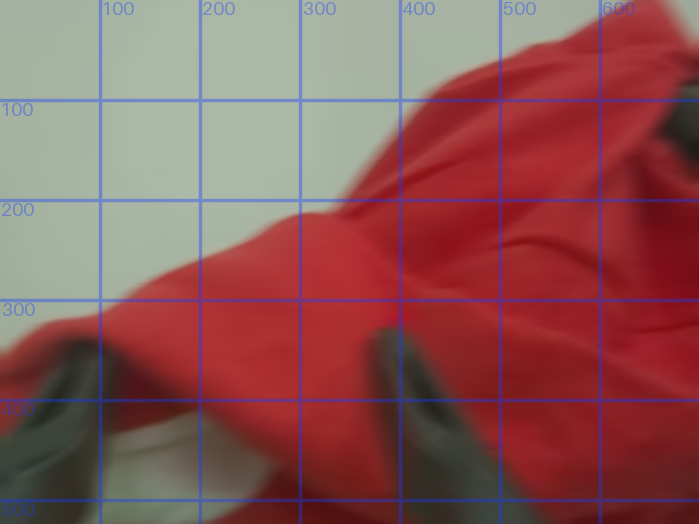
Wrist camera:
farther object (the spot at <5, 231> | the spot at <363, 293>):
The spot at <5, 231>
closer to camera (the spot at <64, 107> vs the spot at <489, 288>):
The spot at <489, 288>
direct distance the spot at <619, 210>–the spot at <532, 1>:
518 millimetres
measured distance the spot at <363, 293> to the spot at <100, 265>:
447 millimetres
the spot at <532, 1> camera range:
605 millimetres
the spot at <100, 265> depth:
515 millimetres
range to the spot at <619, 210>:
144 millimetres
